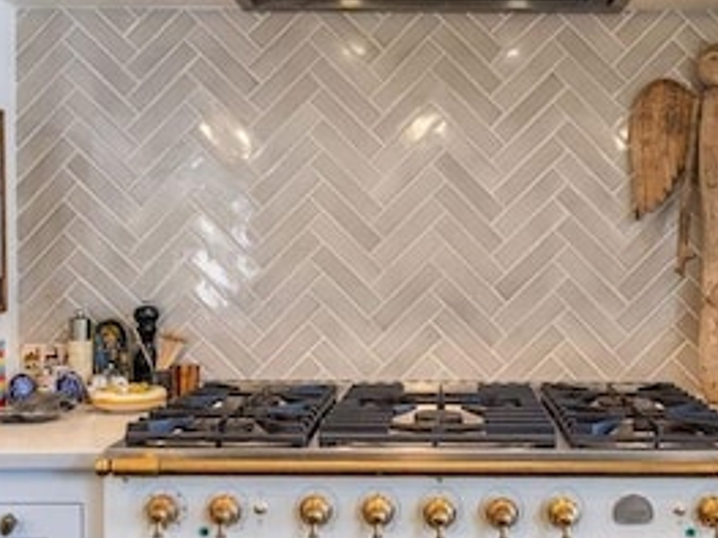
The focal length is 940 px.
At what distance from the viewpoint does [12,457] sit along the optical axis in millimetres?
1827

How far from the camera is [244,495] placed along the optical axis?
5.79ft

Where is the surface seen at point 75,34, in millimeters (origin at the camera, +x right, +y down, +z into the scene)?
(-744, -623, 2578)

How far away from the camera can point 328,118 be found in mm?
2513

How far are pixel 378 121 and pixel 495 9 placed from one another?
42cm

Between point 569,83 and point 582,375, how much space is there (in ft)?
2.55

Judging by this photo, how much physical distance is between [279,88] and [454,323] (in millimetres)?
776

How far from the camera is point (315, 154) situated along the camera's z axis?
2518 millimetres

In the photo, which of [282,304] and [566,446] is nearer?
[566,446]

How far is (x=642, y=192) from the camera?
7.87ft

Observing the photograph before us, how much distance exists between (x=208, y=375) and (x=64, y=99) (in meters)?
0.83

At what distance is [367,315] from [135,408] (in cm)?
64

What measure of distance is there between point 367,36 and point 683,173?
0.91 metres

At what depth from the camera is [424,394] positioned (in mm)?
2289

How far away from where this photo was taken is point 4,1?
2529mm

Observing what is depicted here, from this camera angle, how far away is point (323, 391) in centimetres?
231

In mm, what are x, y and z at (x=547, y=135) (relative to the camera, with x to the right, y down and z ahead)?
(502, -355, 2457)

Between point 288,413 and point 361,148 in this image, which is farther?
point 361,148

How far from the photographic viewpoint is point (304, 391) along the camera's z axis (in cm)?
231

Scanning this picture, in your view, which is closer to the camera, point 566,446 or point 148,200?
point 566,446

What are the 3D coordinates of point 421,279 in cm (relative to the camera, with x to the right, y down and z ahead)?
(17, 3, 250)
